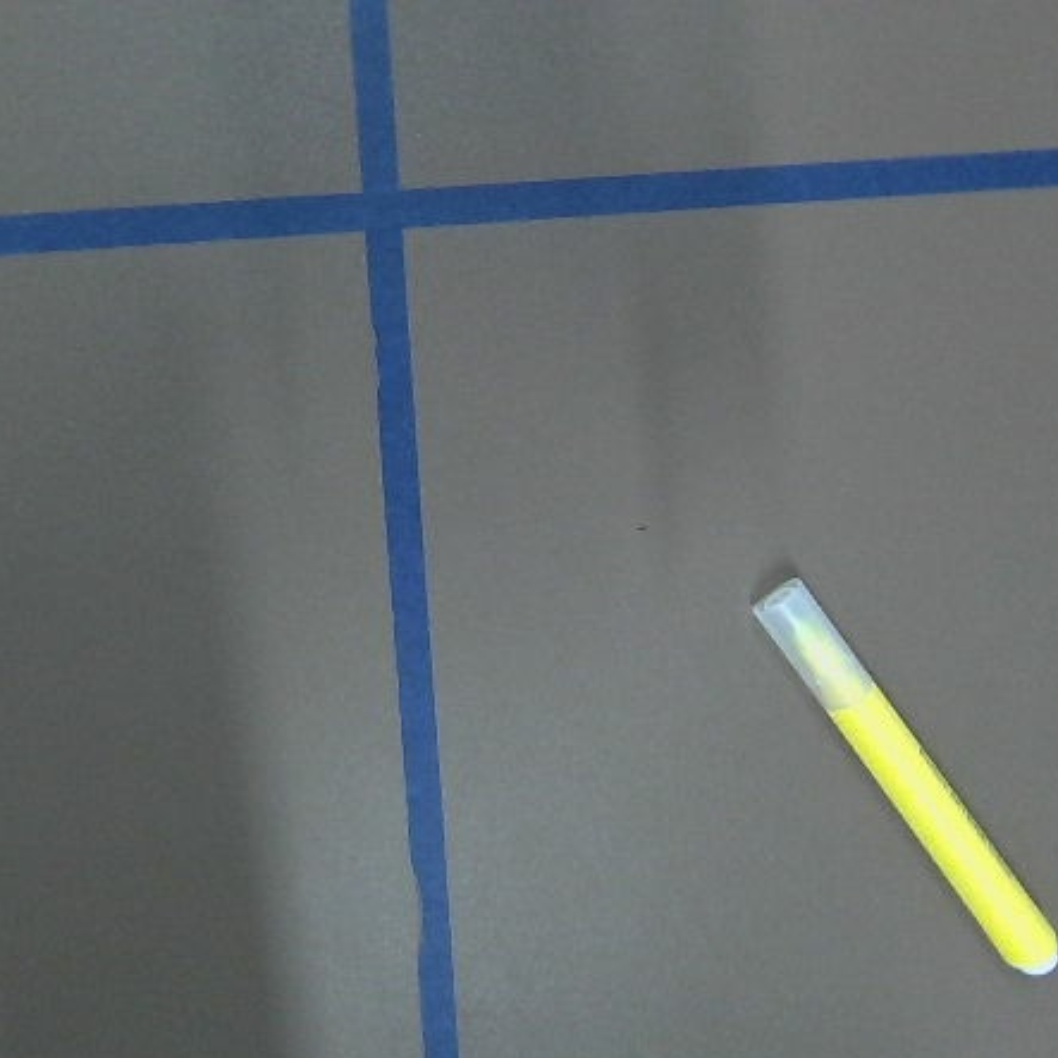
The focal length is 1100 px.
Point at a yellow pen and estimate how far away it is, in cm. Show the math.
Location: (789, 610)
Edge pixels: (773, 590), (1048, 971)
Size in pixels = sqrt((1048 - 773)^2 + (971 - 590)^2) = 470 px
Physical size: about 14.1 cm
Distance = focal length * physical size / size in pixels = 1100 * 14.1 / 470 = 33.0 cm
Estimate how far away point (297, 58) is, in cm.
29.2
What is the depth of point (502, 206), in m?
0.30
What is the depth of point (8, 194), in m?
0.29
